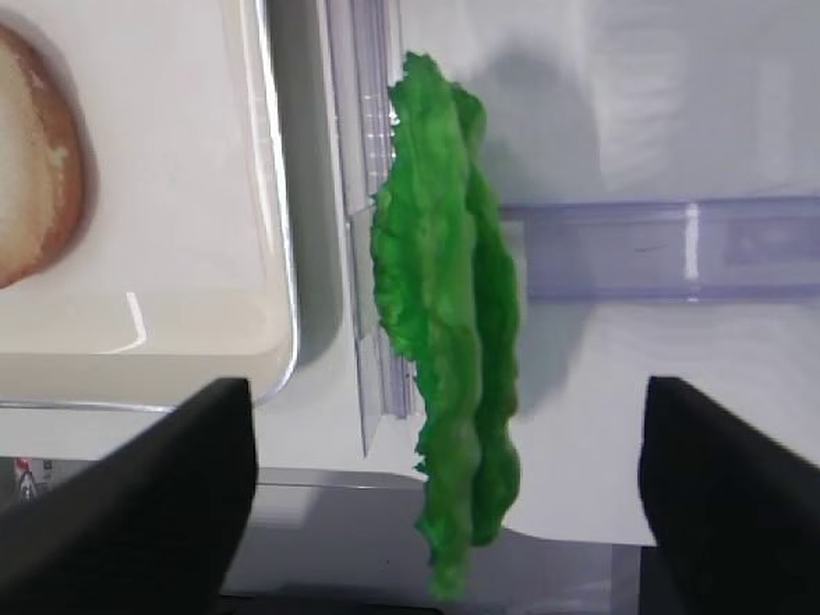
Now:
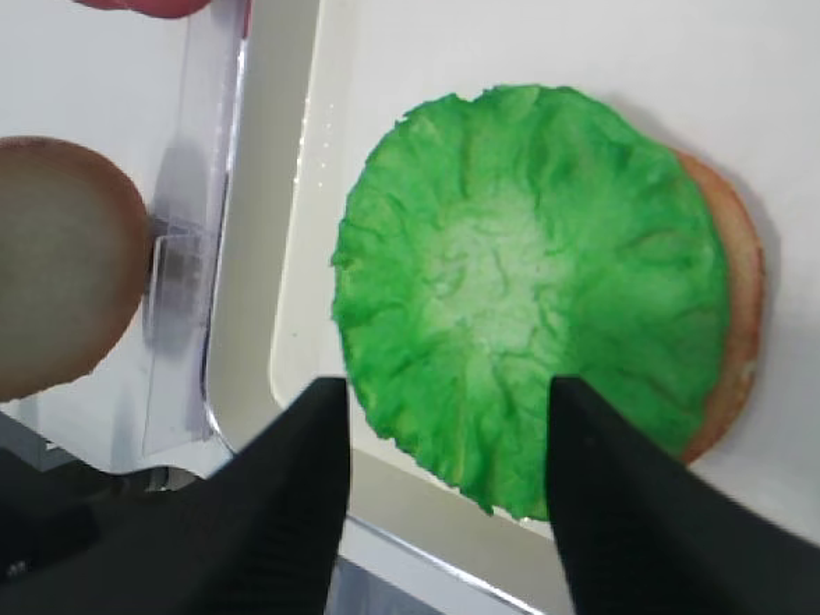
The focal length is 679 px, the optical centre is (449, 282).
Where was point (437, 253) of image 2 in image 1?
out of view
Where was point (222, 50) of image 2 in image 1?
out of view
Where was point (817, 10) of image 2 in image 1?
out of view
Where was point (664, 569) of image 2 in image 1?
on the gripper
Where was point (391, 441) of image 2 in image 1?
out of view
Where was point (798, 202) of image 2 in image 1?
[63, 22]
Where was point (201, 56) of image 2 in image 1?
out of view
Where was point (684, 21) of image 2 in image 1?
out of view
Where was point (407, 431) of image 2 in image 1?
out of view
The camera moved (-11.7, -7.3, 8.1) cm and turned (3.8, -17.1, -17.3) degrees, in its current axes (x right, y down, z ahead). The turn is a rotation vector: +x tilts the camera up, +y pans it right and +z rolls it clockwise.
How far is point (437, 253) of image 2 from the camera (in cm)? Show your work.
Same point in image 1: out of view, so can't triangulate
Estimated depth ≈ 20.1 cm
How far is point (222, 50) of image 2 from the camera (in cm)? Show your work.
Same point in image 1: out of view, so can't triangulate
Estimated depth ≈ 25.7 cm
